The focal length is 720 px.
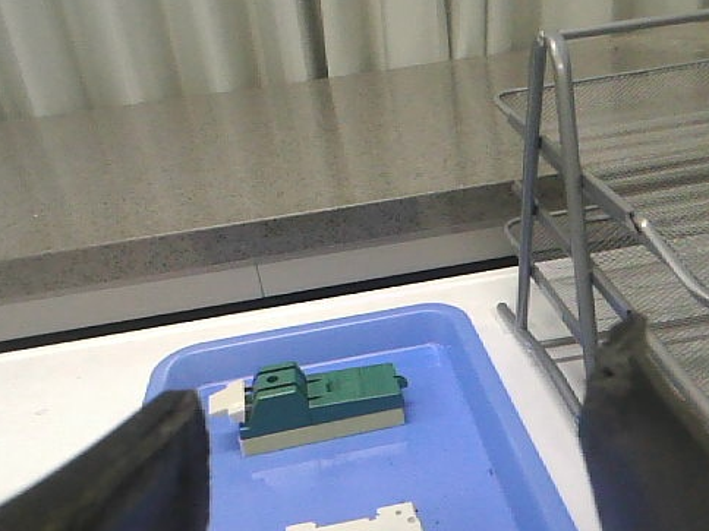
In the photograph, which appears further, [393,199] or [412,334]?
[393,199]

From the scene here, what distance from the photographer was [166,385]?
0.582m

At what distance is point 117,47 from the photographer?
1.170m

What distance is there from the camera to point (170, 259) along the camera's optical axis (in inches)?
27.51

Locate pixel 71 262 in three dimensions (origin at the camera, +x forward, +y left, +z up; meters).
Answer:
(0.688, 0.263, 0.003)

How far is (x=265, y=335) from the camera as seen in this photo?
61.7 centimetres

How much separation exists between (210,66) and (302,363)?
0.741 m

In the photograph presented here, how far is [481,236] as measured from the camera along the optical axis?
2.375 feet

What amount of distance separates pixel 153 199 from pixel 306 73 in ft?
1.730

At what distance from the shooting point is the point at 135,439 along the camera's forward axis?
3.70 inches

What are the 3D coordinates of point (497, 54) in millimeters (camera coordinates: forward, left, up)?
(1225, -245, 362)

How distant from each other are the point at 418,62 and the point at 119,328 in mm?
734

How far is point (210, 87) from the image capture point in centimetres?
122.4

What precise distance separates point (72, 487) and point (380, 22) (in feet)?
3.964

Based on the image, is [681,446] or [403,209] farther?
[403,209]

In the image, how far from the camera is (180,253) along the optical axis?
2.285 feet

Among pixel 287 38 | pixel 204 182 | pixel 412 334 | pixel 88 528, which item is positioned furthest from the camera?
pixel 287 38
